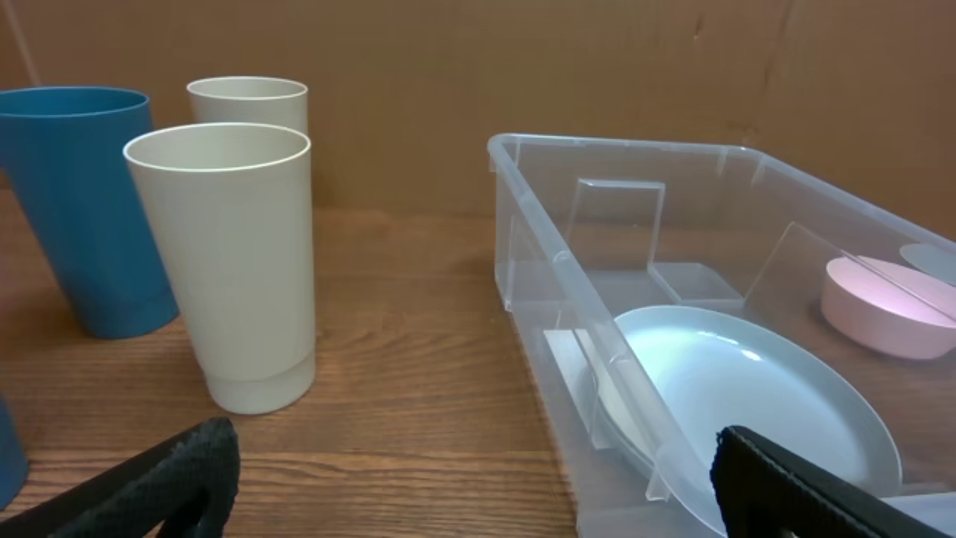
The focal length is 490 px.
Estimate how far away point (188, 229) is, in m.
0.236
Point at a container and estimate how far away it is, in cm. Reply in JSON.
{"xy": [646, 224], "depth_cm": 49.5}
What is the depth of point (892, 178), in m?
0.632
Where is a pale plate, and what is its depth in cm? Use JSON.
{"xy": [735, 378], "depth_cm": 34.8}
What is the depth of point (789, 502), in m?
0.073
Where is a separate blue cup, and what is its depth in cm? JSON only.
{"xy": [67, 126], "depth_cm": 27.8}
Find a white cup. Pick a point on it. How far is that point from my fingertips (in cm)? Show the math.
Where the fingertips would meet: pixel (475, 442), depth ≈ 9.5 cm
White cup: pixel (220, 172), depth ≈ 22.3 cm
Forward = object depth - fingertip depth = 22.3 - 9.5 = 12.8 cm
Right of the fingertips ≈ -11.9 cm
Down from the fingertips ≈ -7.9 cm
Straight-line distance = √(forward² + right² + down²) = √(12.8² + (-11.9)² + (-7.9)²) = 19.2 cm
